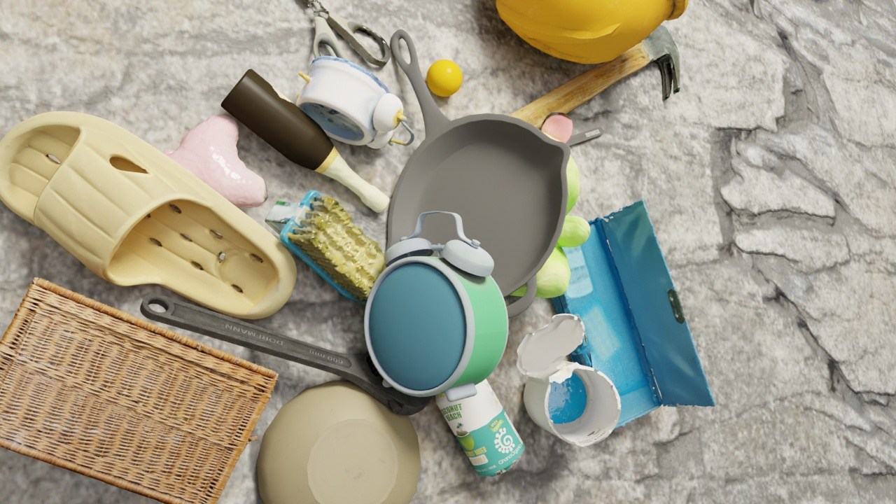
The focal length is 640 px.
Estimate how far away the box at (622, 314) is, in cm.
69.3
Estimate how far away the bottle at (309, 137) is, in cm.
63.0
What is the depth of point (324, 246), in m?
0.582
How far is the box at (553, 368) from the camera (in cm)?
62.7
